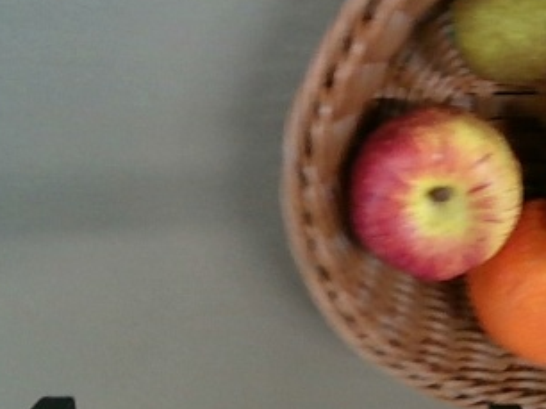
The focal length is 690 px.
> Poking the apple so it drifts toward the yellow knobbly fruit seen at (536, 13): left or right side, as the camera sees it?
left
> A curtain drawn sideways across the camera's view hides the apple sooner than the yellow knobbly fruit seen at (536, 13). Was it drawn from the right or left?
left
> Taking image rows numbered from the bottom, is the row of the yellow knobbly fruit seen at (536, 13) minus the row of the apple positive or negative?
positive
